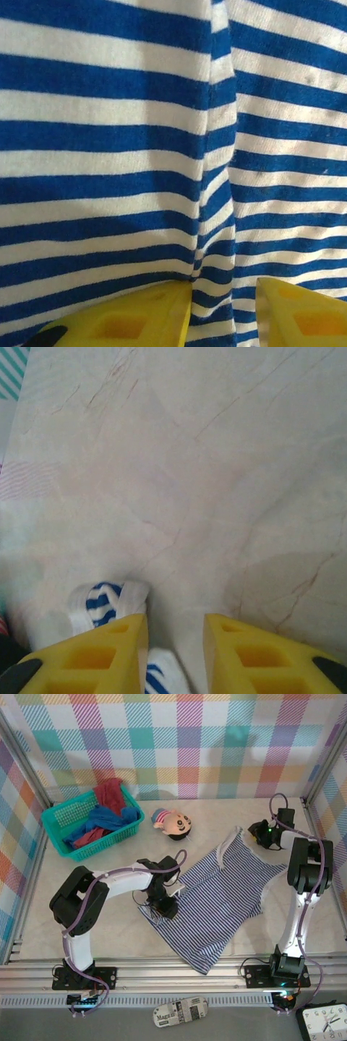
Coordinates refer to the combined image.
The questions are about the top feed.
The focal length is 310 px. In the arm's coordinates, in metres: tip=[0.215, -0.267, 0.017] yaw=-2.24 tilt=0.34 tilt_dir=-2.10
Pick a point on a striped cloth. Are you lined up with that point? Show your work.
Striped cloth: at (323, 146)
Spot straight below the gripper: (220, 294)
Error right in the picture ≈ 0.030 m
Error up in the picture ≈ 0.044 m
Picture right, in the arm's axes = (cos(yaw), sin(yaw)) = (cos(-2.24), sin(-2.24)) = (-0.620, -0.784)
Picture up, in the arm's axes = (-sin(yaw), cos(yaw)) = (0.784, -0.620)
Move = error right * picture right + error up * picture up = 0.030 * (-0.620, -0.784) + 0.044 * (0.784, -0.620) = (0.016, -0.051) m
Goal = tip + move = (0.215, -0.267) + (0.016, -0.051) = (0.231, -0.318) m
Length of the move = sqrt(0.016^2 + (-0.051)^2) = 0.053 m
Lined up (within 0.02 m)? 0.053 >= 0.02, so no
